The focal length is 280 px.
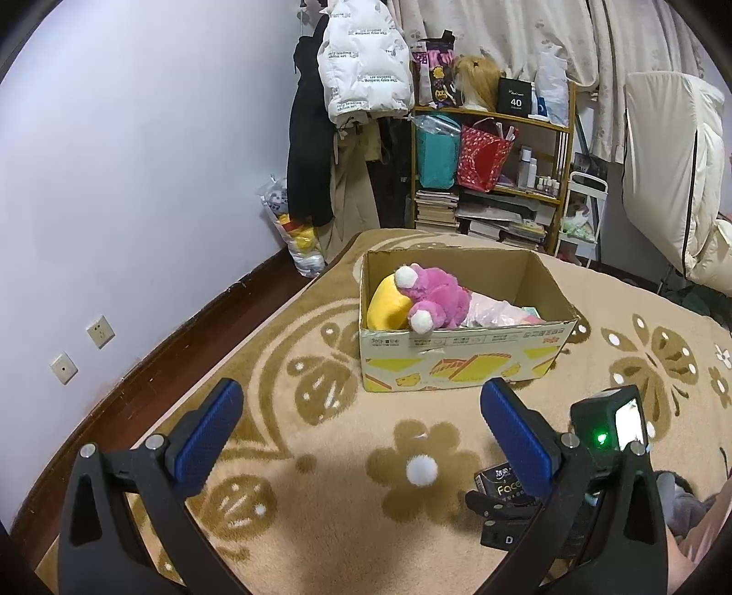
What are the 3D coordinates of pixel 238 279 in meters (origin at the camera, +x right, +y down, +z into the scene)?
(-0.559, -0.086, 1.193)

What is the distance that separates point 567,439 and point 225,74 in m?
1.299

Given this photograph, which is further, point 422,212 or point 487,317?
point 422,212

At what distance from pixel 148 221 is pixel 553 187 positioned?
1.597 m

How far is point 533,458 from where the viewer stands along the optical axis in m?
0.062

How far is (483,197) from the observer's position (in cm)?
113.3

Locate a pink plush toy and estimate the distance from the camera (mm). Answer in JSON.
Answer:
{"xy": [439, 298], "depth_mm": 247}

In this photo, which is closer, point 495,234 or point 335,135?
point 335,135

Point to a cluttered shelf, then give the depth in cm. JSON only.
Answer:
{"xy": [494, 183], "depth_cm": 98.9}

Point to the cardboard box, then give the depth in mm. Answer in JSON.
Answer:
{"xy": [462, 357], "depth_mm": 274}

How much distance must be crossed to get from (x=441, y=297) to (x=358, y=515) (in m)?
0.218

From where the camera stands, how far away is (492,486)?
20.1 cm

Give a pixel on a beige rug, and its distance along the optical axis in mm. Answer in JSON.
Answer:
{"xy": [320, 527], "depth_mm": 194}

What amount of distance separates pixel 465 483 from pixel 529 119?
120.2 cm

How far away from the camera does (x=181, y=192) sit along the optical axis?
0.815 m

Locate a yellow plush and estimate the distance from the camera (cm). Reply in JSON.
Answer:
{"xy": [387, 305], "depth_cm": 32.2}

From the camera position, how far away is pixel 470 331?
0.243 m

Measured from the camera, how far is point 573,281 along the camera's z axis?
480 millimetres

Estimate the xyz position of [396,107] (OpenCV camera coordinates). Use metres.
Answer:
(0.112, -0.620, 0.761)

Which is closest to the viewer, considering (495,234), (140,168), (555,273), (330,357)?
(330,357)

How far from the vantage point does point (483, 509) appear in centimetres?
16.2

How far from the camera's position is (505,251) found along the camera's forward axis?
34.9 centimetres
